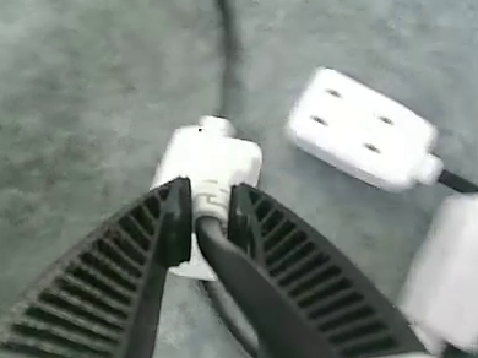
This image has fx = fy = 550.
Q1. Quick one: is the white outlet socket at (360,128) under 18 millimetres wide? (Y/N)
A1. N

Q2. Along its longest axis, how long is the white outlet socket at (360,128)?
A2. About 60 millimetres

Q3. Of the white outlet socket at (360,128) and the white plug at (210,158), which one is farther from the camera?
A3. The white outlet socket

